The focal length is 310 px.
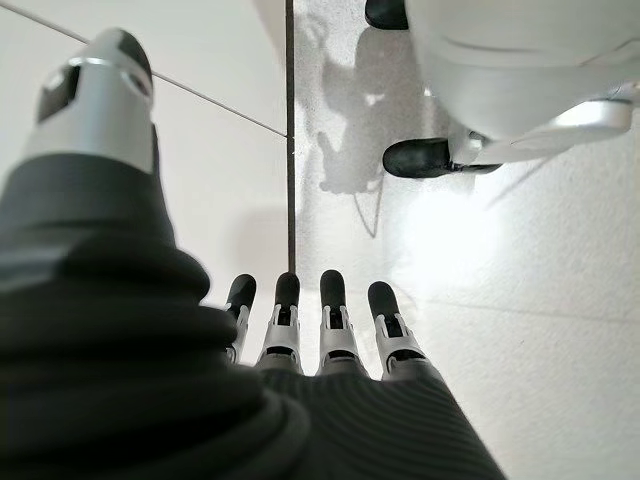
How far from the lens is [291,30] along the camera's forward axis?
61.3 centimetres

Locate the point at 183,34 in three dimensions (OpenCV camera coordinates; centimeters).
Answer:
(-11.3, -18.4, 31.2)

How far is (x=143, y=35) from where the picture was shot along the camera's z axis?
10.54 inches

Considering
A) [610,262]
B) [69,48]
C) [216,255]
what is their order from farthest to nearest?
[610,262]
[216,255]
[69,48]

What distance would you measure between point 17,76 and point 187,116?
0.480 feet

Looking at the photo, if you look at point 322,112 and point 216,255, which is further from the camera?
point 322,112

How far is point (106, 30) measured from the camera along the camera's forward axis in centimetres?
23.4

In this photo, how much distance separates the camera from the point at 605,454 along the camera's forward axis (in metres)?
0.519

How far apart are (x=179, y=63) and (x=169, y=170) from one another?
0.347 ft

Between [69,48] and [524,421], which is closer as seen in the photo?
[69,48]

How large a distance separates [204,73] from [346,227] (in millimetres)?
382

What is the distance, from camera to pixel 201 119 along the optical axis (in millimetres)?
340

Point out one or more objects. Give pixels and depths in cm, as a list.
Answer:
- floor (521,330): 54.4 cm

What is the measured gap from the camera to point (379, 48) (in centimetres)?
58.8

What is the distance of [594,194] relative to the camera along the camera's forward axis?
1.670 ft

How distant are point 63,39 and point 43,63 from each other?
0.023 metres

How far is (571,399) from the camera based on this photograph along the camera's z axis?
1.734 feet

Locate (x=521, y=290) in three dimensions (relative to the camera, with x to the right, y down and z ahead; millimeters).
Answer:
(376, 114, 543)
